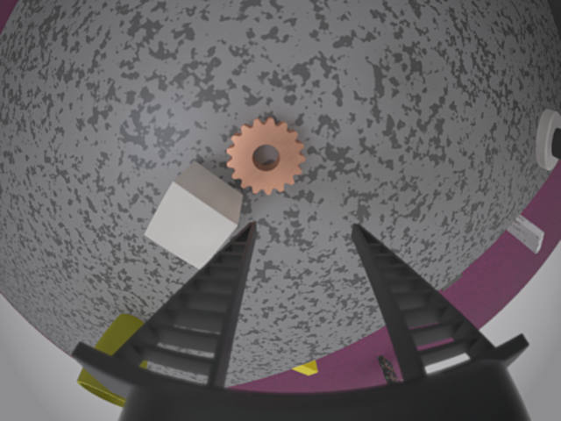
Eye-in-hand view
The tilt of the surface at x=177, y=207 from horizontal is 0°.
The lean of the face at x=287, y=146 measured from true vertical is 90°.
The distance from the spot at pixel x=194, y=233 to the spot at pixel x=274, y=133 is 7.5 centimetres.
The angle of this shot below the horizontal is 63°.
